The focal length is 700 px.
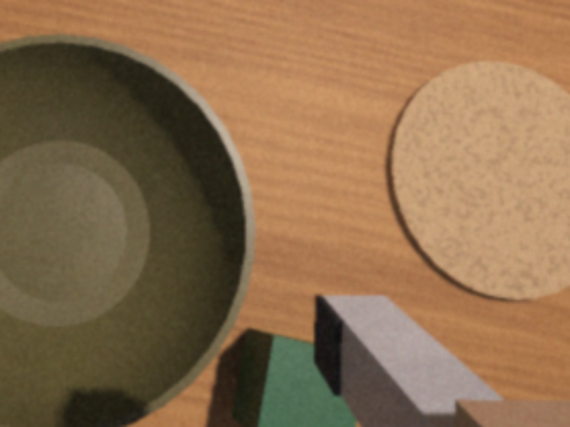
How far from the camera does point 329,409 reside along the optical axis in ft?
0.835

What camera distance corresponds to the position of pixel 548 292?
0.318m

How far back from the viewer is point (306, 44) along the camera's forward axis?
0.981 ft

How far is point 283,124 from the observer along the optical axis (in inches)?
11.53

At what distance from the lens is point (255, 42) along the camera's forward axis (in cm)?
29.2

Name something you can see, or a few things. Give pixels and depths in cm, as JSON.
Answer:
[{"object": "bowl", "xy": [52, 239], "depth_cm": 25.6}, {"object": "coaster", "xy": [501, 181], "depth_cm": 31.7}, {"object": "block", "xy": [290, 397], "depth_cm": 25.1}]
